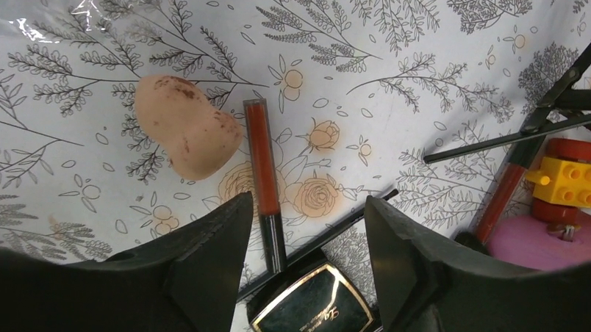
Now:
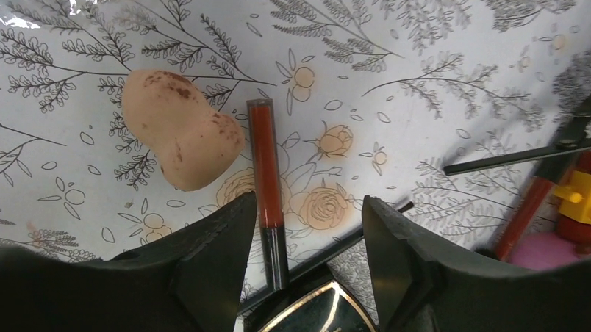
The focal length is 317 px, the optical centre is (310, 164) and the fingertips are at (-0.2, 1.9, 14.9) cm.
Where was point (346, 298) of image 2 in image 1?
[341, 280]
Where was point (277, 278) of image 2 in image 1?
[276, 262]
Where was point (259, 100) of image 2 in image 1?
[254, 100]
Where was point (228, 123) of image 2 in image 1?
[228, 119]
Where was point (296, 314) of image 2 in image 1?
[294, 295]
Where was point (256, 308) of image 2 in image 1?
[257, 293]
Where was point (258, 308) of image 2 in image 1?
[259, 292]
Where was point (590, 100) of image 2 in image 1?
[552, 92]
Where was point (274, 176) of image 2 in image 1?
[270, 169]
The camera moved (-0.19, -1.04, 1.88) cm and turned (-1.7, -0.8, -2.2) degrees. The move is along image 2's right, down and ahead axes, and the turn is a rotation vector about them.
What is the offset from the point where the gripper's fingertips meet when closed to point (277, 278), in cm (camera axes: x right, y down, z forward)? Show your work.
Same point in image 1: (276, 262)
Lens distortion: small
Corrected for the turn = (276, 262) rotated by (1.7, 0.8, 2.2) degrees = (277, 250)
Shift in y = 250 − 278 = -28 px
Pixels from centre = 250 − 164 = 86 px
Depth = (focal length × move down − pixels from centre × move ahead) ÷ shift = (317 × (-1.04) − 86 × 1.88) ÷ (-28) = (-329.68 − 161.68) ÷ (-28) = -491.36 ÷ (-28) = 17.5 cm
Right of the camera = (x − centre x) × depth ÷ focal length = (277 − 310) × 17.5 ÷ 317 = -1.8 cm
Down from the camera = (y − centre y) × depth ÷ focal length = (278 − 164) × 17.5 ÷ 317 = 6.3 cm
Offset = (right, down, depth) − fingertips = (-1.8, 6.3, 17.5) − (-0.2, 1.9, 14.9) = (-1.6, 4.4, 2.6) cm
Between the fingers? no
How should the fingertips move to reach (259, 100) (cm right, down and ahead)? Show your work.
Same point in image 1: (254, 100)
Lens distortion: small
Corrected for the turn = (254, 100) rotated by (1.7, 0.8, 2.2) degrees = (261, 88)
Shift in y = 88 − 100 = -12 px
Pixels from centre = 88 − 164 = -76 px
Depth = (focal length × move down − pixels from centre × move ahead) ÷ shift = (317 × (-1.04) − (-76) × 1.88) ÷ (-12) = (-329.68 − (-142.88)) ÷ (-12) = -186.8 ÷ (-12) = 15.6 cm
Right of the camera = (x − centre x) × depth ÷ focal length = (259 − 310) × 15.6 ÷ 317 = -2.5 cm
Down from the camera = (y − centre y) × depth ÷ focal length = (100 − 164) × 15.6 ÷ 317 = -3.1 cm
Offset = (right, down, depth) − fingertips = (-2.5, -3.1, 15.6) − (-0.2, 1.9, 14.9) = (-2.3, -5.0, 0.7) cm
Between the fingers? no
